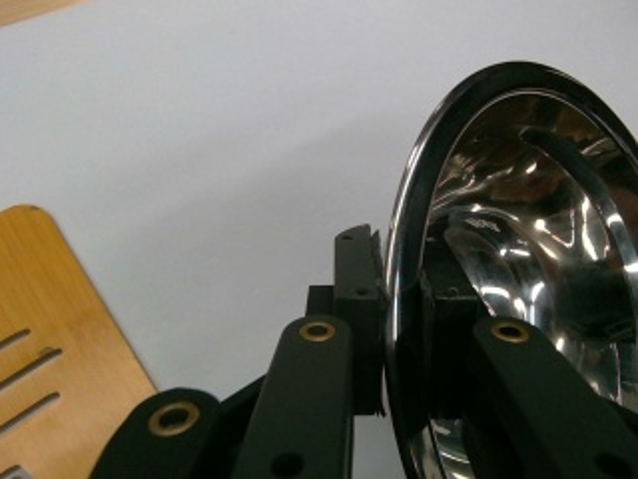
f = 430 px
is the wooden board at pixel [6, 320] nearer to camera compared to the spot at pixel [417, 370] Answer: Nope
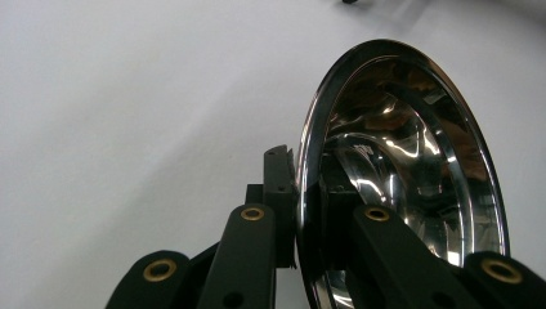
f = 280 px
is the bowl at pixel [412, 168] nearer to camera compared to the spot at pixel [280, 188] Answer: Nope
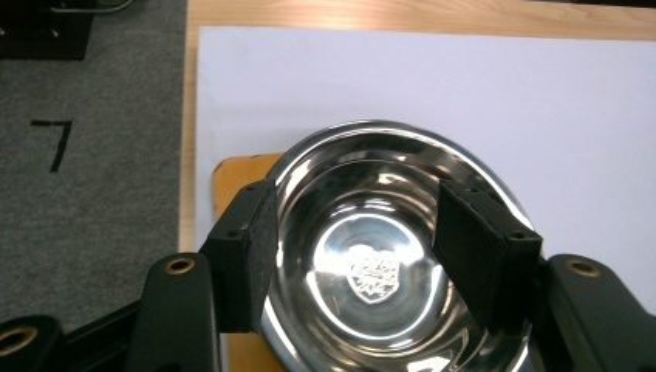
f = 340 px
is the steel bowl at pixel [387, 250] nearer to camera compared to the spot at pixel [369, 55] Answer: Yep
